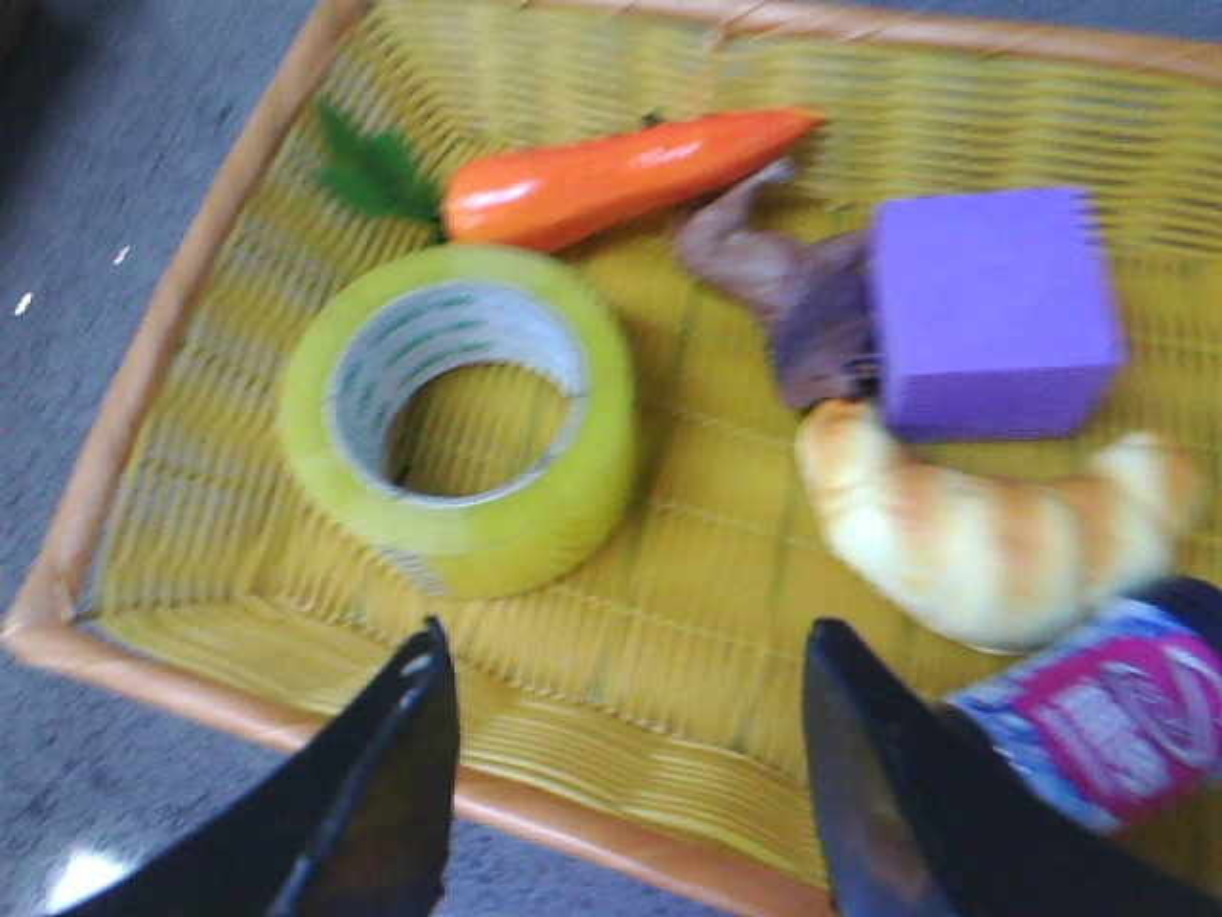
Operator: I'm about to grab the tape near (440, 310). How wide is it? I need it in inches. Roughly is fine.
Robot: 4 inches
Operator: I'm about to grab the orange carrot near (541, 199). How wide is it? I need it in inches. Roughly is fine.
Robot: 1 inch
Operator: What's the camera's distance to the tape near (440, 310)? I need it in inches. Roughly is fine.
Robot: Somewhere near 13 inches.
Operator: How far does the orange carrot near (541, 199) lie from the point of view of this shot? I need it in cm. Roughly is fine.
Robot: I'd say 34 centimeters.
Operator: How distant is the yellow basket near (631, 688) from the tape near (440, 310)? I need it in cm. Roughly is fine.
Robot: About 14 centimeters.
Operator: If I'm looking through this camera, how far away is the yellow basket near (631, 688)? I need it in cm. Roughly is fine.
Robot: Roughly 30 centimeters.
